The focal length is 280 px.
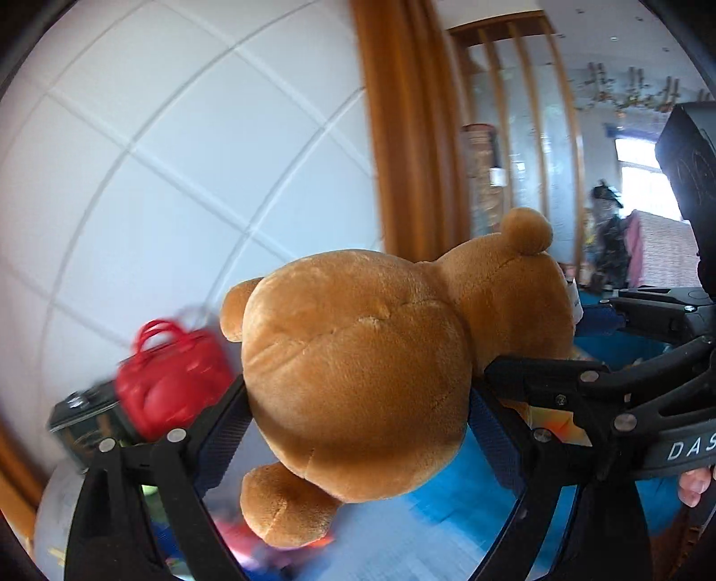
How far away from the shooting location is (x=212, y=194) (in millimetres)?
573

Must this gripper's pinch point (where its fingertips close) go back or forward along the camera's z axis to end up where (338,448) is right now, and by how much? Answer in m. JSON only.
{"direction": "back", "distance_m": 0.042}

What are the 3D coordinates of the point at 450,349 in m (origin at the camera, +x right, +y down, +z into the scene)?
(0.035, 0.018, 0.100)

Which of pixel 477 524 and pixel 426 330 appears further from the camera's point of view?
pixel 477 524

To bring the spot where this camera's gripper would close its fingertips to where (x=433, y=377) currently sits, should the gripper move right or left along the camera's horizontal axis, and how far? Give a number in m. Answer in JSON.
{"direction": "right", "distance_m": 0.028}

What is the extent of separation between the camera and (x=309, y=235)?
0.779 m

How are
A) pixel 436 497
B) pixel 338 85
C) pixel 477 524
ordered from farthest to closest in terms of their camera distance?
pixel 338 85, pixel 436 497, pixel 477 524

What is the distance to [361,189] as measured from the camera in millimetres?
856

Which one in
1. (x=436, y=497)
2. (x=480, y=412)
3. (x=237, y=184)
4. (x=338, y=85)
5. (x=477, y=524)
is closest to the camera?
(x=480, y=412)

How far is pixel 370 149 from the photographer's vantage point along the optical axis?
33.04 inches

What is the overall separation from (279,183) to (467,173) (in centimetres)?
79.8

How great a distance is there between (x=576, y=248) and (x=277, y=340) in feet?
5.019

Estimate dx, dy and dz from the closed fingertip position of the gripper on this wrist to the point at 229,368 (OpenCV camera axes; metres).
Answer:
(-0.287, 0.115, 0.429)

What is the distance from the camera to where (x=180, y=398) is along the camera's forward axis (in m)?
0.466

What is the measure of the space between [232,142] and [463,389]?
0.733m

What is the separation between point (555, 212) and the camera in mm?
1129

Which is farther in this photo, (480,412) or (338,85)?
(338,85)

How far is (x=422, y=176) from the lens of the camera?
0.827 m

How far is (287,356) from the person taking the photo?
9.4 centimetres

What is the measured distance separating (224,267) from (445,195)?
78.4cm

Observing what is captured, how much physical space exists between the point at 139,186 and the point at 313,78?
23.22 inches

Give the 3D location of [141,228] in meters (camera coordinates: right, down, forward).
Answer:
(-0.497, -0.169, 0.474)

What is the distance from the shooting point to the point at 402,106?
745mm

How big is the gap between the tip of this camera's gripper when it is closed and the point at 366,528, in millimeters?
400

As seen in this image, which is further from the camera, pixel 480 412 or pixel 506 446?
pixel 480 412

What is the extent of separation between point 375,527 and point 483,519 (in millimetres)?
211

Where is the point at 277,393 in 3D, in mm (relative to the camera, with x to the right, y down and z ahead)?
(-29, 33, 92)
